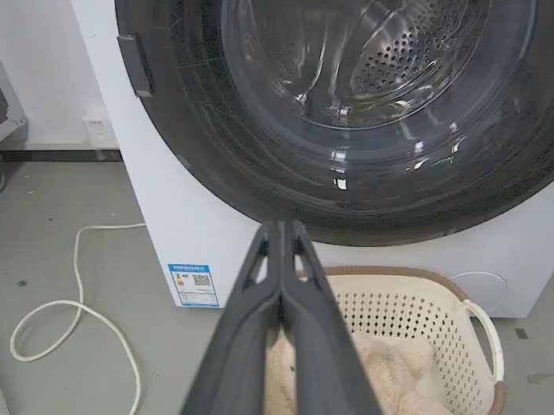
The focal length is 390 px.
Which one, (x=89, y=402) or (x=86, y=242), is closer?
(x=89, y=402)

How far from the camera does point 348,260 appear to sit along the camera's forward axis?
0.58 meters

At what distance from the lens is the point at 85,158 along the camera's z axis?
1.23 meters

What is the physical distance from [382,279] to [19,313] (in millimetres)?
702

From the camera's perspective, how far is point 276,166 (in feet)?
1.52

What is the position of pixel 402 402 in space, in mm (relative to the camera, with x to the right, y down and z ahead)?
(155, 242, 465)

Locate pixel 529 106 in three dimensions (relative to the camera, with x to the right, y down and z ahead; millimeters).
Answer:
(255, -102, 375)

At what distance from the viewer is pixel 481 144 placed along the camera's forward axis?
410mm

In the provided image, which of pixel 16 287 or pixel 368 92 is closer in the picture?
pixel 368 92

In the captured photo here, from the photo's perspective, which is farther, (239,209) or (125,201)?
(125,201)

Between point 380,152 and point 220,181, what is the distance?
7.99 inches

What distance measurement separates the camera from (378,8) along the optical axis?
0.41 meters

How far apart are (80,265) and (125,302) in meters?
0.18

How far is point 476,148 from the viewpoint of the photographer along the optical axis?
16.26 inches

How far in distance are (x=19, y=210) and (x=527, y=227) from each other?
1172 millimetres

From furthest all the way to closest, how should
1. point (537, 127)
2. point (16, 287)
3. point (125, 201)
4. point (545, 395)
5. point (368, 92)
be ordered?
1. point (125, 201)
2. point (16, 287)
3. point (545, 395)
4. point (368, 92)
5. point (537, 127)

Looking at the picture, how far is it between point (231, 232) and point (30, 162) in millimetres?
1019

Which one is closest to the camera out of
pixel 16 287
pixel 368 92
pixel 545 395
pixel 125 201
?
pixel 368 92

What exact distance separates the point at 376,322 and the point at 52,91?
3.494 ft

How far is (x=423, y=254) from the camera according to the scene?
0.55 metres

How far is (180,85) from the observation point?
0.41 metres

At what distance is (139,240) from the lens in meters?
0.90

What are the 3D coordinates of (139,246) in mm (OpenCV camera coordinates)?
(-313, 90, 887)
